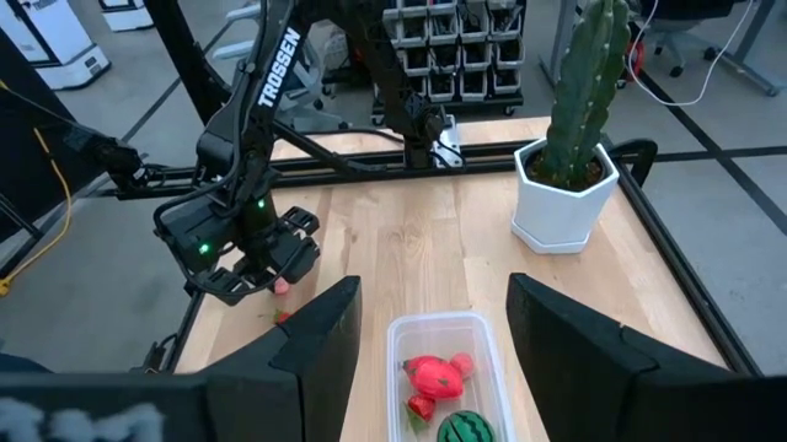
Along the gripper's pointing direction, would the red strawberry at (422, 404) lie beyond a 140 mm advance?
(a) Yes
(b) No
a
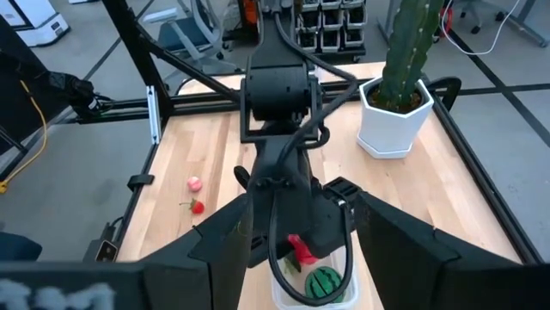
Along the gripper's pointing direction, would the green striped ball at (323, 280) lie beyond a 100 mm advance?
(a) Yes
(b) No
a
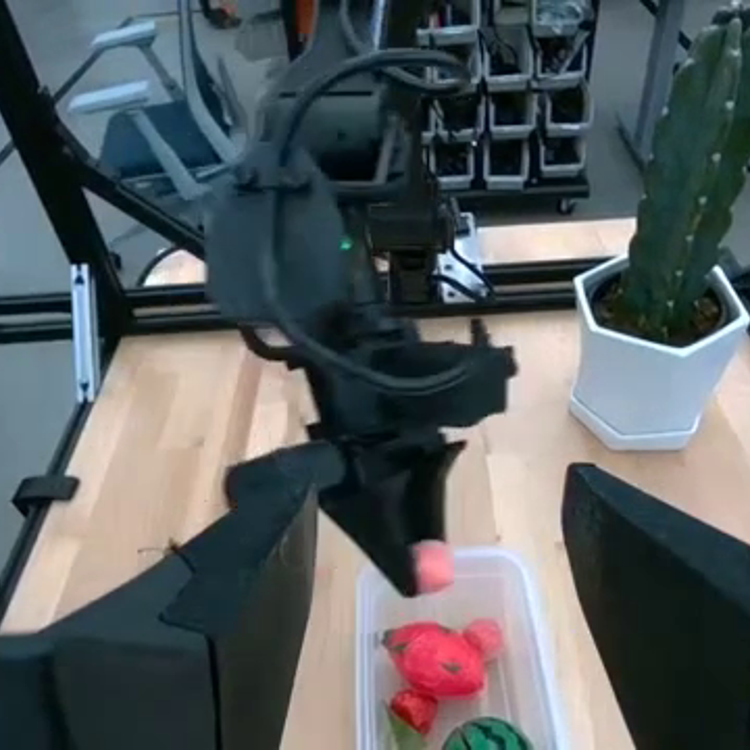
Along the gripper's pointing direction, would the red strawberry at (415, 707) lie beyond a 400 mm advance?
(a) No
(b) Yes
a
